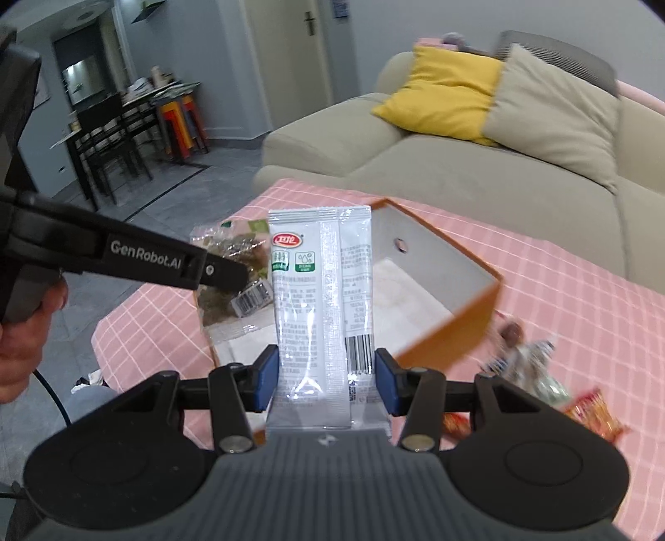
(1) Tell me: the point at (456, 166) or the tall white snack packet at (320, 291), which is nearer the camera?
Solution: the tall white snack packet at (320, 291)
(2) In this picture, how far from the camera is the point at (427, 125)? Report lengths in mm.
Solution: 852 millimeters
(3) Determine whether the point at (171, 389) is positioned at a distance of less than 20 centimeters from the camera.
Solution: yes
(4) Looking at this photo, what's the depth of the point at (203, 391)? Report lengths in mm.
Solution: 85 millimeters
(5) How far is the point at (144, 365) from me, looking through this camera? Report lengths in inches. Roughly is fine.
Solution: 16 inches
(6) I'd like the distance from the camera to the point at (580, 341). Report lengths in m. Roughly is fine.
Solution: 0.33 meters
